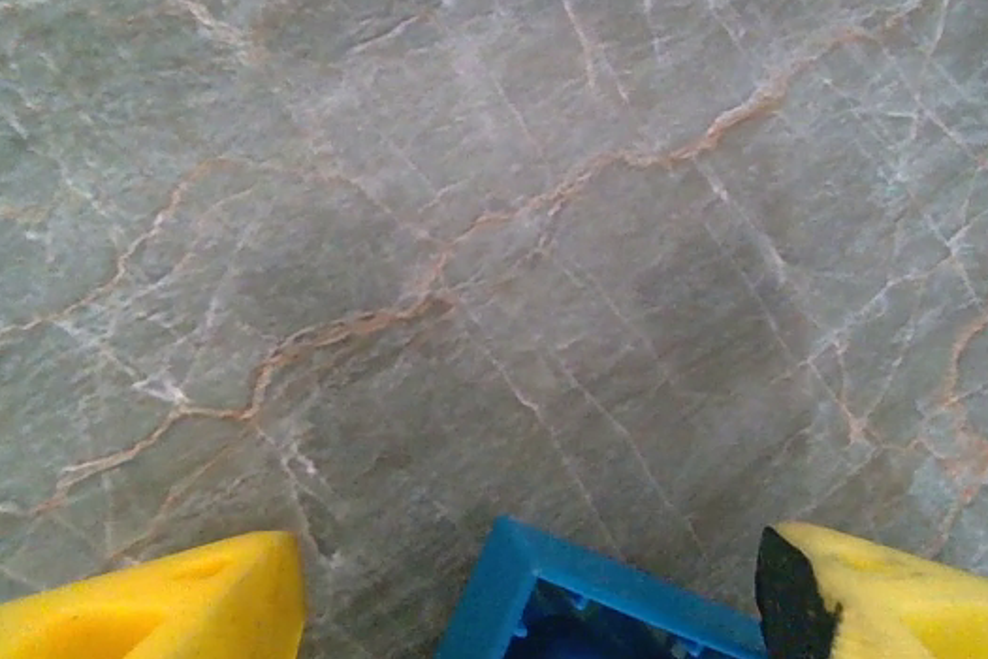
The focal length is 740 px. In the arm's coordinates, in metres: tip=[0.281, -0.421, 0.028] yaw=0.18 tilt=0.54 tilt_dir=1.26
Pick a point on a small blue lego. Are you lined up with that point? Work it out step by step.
Small blue lego: at (567, 646)
Going straight down, the gripper lands at: (523, 565)
Offset right in the picture ≈ 0.004 m
Offset up in the picture ≈ -0.009 m
Picture right, in the arm's axes = (cos(yaw), sin(yaw)) = (cos(0.18), sin(0.18)) = (0.984, 0.179)
Picture up, in the arm's axes = (-sin(yaw), cos(yaw)) = (-0.179, 0.984)
Move = offset right × picture right + offset up × picture up = 0.004 × (0.984, 0.179) + (-0.009) × (-0.179, 0.984) = (0.006, -0.008) m
New position = tip + move = (0.281, -0.421) + (0.006, -0.008) = (0.287, -0.429) m
Length of the move = √(0.006² + (-0.008)²) = 0.010 m
Lined up (within 0.02 m)? 0.010 < 0.02, so yes
